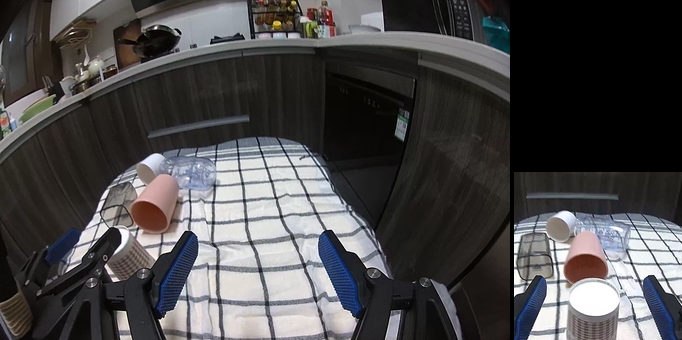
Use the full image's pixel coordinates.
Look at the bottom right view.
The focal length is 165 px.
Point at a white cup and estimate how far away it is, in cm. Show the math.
Position in the image: (561, 226)
Edges: (557, 242), (563, 210)
Apparent span = √((563 − 557)² + (242 − 210)²) = 33 px
True span ≈ 8.3 cm
Distance = focal length × true span / apparent span = 165 × 8.3 / 33 = 41.5 cm
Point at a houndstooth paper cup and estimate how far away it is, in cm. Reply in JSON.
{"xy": [593, 320], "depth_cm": 13.6}
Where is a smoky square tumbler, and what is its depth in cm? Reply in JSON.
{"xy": [534, 256], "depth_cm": 27.8}
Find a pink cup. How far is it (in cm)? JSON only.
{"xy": [586, 261], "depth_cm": 27.5}
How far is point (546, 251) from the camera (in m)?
0.29
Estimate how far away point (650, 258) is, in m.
0.37
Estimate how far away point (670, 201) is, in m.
1.02
